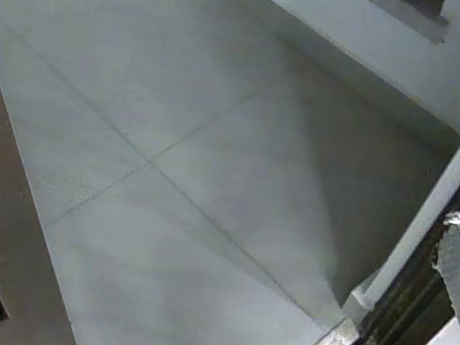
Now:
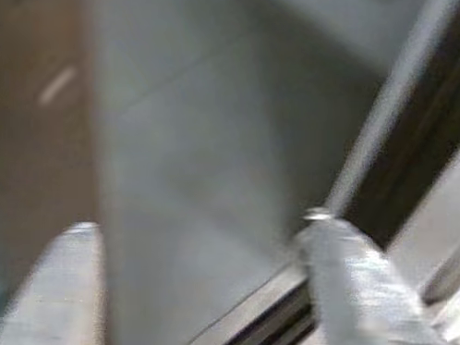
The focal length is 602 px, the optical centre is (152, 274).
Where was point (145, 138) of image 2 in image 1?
[181, 188]
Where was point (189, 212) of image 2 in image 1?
[231, 267]
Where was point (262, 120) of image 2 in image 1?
[304, 167]
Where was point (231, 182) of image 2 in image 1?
[273, 234]
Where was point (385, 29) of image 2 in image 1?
[433, 70]
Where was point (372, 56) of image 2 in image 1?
[418, 98]
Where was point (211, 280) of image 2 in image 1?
[257, 341]
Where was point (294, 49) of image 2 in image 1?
[333, 90]
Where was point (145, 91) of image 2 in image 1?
[180, 138]
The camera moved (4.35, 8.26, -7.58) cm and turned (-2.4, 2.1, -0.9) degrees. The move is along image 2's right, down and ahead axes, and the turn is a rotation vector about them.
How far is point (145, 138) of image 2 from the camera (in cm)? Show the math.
Same point in image 1: (181, 188)
Lens distortion: small
With the camera's turn undone = (181, 188) rotated by (2.4, -2.1, 0.9) degrees = (161, 163)
Shift in y = 163 − 138 = 25 px
Pixels from centre = 163 − 274 = -111 px
Depth = (focal length × move down − pixels from centre × move ahead) ÷ shift = (602 × 8.26 − (-111) × (-7.58)) ÷ 25 = (4972.52 − 841.38) ÷ 25 = 4131.14 ÷ 25 = 165.2 cm
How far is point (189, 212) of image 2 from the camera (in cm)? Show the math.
Same point in image 1: (231, 267)
Lens distortion: small
With the camera's turn undone = (231, 267) rotated by (2.4, -2.1, 0.9) degrees = (209, 243)
Shift in y = 243 − 212 = 31 px
Pixels from centre = 243 − 274 = -31 px
Depth = (focal length × move down − pixels from centre × move ahead) ÷ shift = (602 × 8.26 − (-31) × (-7.58)) ÷ 31 = (4972.52 − 234.98) ÷ 31 = 4737.54 ÷ 31 = 152.8 cm
